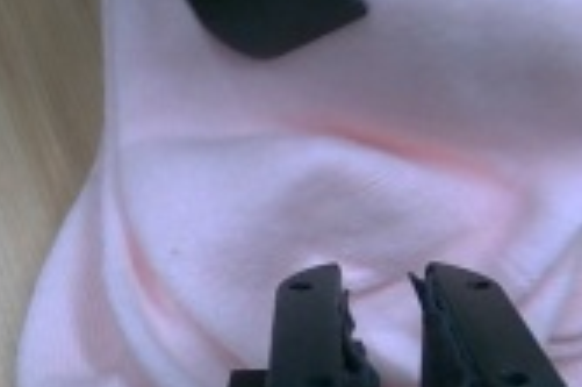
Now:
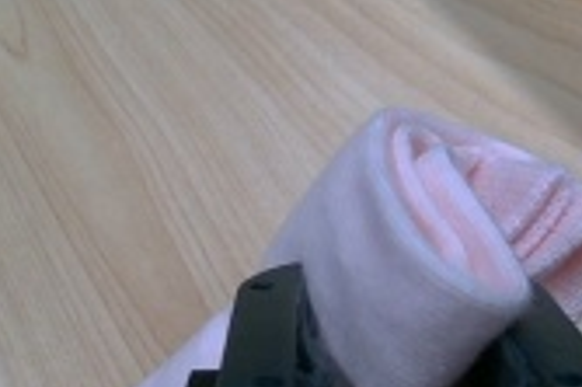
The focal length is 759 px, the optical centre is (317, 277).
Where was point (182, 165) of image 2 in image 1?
hidden
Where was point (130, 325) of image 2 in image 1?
hidden
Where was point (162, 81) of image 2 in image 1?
out of view
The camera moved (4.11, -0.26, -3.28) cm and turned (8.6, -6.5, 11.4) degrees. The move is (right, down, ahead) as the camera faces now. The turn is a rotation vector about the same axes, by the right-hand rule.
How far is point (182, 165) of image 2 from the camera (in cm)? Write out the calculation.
Match in image 1: hidden, so can't triangulate
Estimated depth: about 19.8 cm
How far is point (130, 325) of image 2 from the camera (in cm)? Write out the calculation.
Match in image 1: hidden, so can't triangulate
Estimated depth: about 17.3 cm
